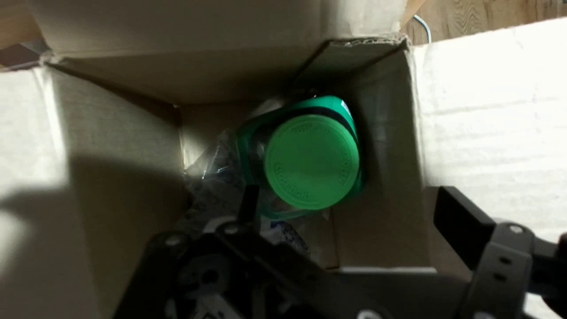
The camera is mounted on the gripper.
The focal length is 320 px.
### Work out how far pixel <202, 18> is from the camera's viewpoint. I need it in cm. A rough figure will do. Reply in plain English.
Pixel <202, 18> is at a depth of 14 centimeters.

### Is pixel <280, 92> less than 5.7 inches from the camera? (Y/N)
N

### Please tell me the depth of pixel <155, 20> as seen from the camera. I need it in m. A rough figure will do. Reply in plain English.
Looking through the camera, pixel <155, 20> is about 0.14 meters away.

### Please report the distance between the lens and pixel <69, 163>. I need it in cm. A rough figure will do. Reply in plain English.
Pixel <69, 163> has a depth from the camera of 15 centimeters.

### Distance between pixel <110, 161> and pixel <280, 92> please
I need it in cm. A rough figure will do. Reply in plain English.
The estimated distance from pixel <280, 92> to pixel <110, 161> is 15 centimeters.

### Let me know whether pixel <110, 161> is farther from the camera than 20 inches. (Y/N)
N

